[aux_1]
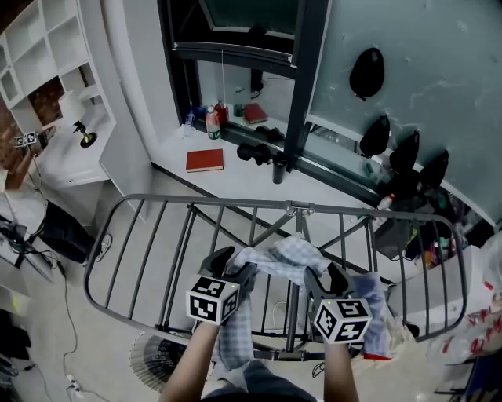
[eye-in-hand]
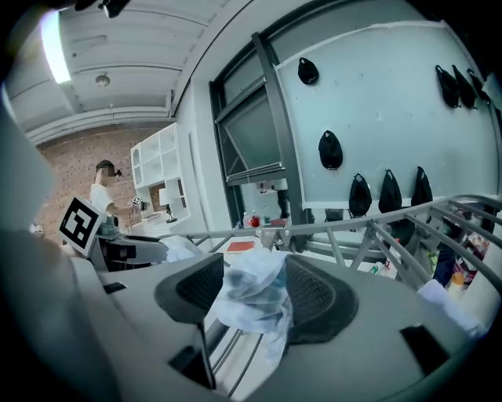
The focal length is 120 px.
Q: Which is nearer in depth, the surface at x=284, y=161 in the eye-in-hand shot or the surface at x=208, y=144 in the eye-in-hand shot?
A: the surface at x=284, y=161 in the eye-in-hand shot
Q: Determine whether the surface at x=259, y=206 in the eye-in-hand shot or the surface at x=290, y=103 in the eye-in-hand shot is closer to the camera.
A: the surface at x=290, y=103 in the eye-in-hand shot
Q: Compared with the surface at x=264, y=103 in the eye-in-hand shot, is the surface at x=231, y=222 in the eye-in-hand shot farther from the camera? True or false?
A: true
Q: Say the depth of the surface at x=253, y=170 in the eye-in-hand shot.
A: approximately 43.3 inches
